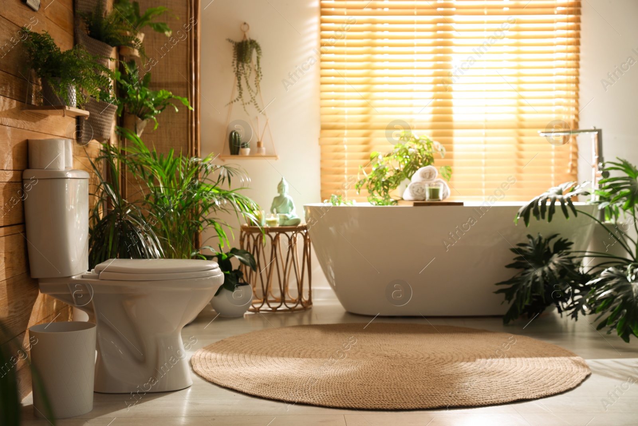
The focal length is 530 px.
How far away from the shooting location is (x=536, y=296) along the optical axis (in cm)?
303

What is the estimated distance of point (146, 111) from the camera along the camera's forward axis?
10.4 feet

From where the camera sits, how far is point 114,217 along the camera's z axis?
2.36 meters

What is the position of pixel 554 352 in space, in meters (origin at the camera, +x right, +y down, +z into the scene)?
(1.09, 0.65, 2.47)

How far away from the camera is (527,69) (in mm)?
3928

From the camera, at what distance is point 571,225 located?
3.13m

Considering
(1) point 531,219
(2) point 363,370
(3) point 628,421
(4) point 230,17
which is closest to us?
(3) point 628,421

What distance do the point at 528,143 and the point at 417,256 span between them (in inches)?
58.6

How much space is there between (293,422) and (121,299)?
0.79 meters

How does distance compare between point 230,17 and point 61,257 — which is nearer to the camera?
point 61,257

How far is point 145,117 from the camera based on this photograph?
3.18 meters

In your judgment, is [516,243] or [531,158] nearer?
[516,243]

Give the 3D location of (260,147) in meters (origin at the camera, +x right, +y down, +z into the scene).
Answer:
(-0.40, -0.46, 3.72)

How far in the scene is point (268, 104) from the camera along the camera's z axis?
3830 mm

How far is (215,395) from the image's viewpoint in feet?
6.43

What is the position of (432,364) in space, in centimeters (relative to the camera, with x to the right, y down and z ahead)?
(49, 65, 230)

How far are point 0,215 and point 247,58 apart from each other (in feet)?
7.65

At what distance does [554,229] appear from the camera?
3131 millimetres

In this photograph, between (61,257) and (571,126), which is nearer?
(61,257)

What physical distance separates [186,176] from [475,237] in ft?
5.49

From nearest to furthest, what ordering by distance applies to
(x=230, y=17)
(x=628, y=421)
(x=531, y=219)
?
(x=628, y=421) → (x=531, y=219) → (x=230, y=17)

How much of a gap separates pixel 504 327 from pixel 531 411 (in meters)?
1.23

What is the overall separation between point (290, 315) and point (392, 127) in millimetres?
1529
